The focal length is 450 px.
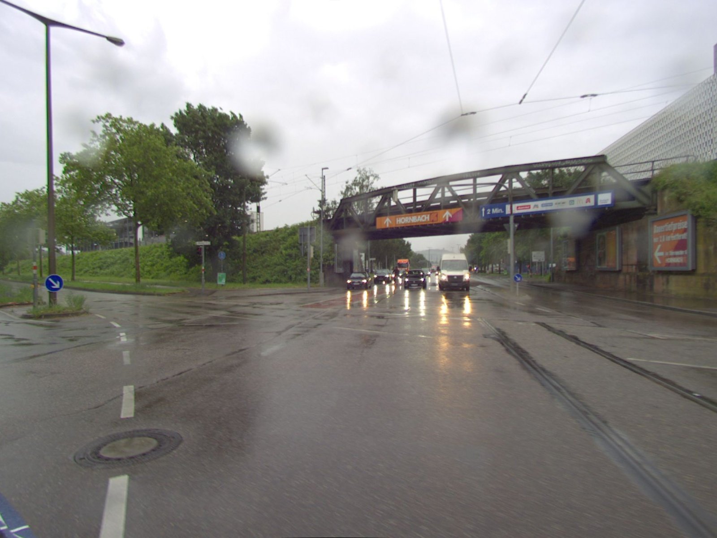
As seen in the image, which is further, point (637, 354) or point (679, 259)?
point (679, 259)

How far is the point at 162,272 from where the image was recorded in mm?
58793

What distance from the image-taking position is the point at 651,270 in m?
25.5

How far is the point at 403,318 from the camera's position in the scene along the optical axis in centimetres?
1428

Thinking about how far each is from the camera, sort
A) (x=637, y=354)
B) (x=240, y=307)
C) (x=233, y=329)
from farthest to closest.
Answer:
(x=240, y=307), (x=233, y=329), (x=637, y=354)

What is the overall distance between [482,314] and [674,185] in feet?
50.3

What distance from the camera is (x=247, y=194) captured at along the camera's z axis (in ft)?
142

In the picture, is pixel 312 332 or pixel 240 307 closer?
pixel 312 332

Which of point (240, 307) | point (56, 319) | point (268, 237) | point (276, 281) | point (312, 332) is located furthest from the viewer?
point (268, 237)

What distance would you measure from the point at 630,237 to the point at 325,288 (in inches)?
930

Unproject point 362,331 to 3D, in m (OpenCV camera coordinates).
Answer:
(0.09, 1.53, 11.23)

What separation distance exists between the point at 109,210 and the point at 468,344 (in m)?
34.9

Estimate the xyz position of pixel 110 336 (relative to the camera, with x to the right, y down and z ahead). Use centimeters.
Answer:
(-609, 161, 1069)

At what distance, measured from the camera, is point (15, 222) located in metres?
52.9

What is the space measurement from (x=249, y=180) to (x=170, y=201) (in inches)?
639

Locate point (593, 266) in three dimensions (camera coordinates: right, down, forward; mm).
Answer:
(17943, -161, 35205)

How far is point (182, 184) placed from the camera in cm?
3678

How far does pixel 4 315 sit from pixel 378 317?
45.5 ft

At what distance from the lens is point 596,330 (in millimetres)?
11224

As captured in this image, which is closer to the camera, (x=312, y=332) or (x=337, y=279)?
(x=312, y=332)

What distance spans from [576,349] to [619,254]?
24977 mm

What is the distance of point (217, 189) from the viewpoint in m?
40.6

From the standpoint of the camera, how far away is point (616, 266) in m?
30.4
